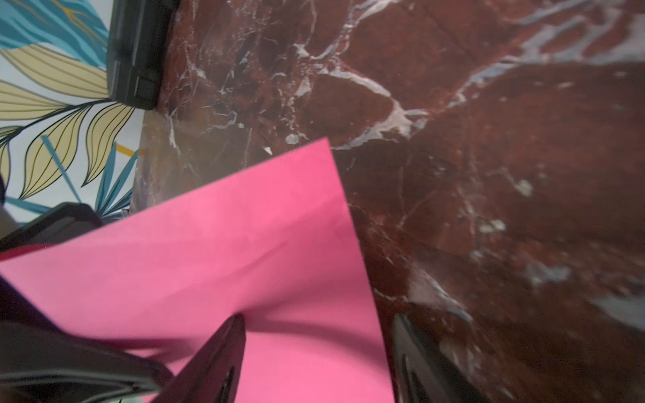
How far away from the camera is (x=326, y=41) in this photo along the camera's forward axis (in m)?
0.140

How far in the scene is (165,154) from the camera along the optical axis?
0.358m

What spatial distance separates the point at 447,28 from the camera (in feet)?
0.308

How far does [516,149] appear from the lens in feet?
0.252

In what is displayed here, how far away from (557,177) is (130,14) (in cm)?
53.4

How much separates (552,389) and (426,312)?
37 millimetres

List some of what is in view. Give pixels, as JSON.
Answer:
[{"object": "pink sheet", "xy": [244, 243]}]

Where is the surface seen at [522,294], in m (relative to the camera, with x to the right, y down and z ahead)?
(0.067, 0.029, 0.074)

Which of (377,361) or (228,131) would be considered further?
(228,131)

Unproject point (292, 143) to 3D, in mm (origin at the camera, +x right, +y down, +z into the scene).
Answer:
(-17, -35, 155)

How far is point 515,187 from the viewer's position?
0.251ft

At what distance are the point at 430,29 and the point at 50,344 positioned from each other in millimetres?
192

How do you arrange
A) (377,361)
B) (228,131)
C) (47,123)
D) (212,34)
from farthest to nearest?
1. (47,123)
2. (212,34)
3. (228,131)
4. (377,361)

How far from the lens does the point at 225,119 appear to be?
22.4 cm

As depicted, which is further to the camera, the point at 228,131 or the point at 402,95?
the point at 228,131

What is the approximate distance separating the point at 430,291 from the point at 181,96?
1.219 ft

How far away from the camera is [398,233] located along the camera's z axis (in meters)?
0.102

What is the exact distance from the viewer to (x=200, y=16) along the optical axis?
28.8 centimetres
